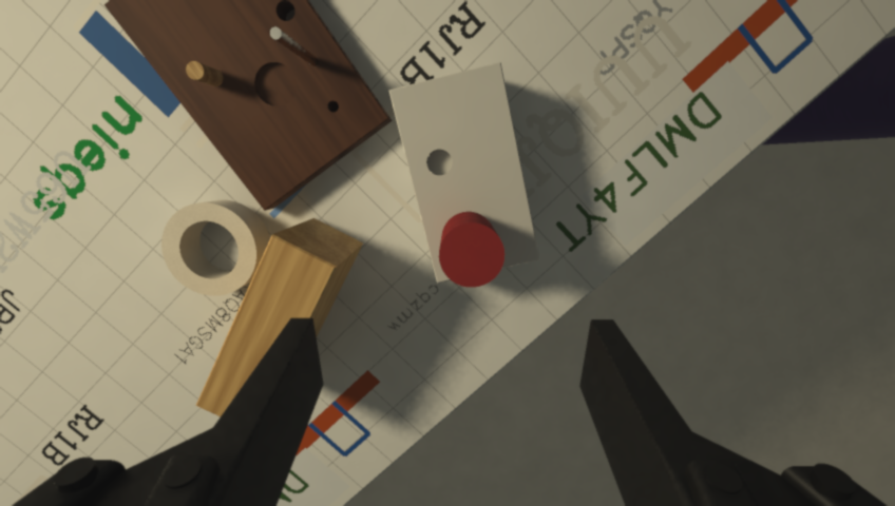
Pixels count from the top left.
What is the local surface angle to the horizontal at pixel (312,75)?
0 deg

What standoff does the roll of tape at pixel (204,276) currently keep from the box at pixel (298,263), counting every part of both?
13 mm

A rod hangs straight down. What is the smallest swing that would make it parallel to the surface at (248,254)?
90 deg

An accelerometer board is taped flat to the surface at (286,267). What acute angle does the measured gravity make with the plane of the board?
90 deg

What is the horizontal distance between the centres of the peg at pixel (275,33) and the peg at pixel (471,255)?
116 mm

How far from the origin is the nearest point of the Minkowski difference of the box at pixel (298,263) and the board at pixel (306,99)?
17 mm

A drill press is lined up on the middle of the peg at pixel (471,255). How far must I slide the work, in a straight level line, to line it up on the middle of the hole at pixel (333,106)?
95 mm

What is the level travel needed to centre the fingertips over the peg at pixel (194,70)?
150 mm

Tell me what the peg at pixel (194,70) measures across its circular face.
8 mm

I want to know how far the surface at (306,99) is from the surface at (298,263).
89 mm

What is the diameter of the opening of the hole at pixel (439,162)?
12 mm

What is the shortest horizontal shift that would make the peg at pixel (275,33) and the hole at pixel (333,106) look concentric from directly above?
23 mm

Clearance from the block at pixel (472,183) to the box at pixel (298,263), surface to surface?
40 mm

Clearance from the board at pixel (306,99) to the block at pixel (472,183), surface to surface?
6 mm

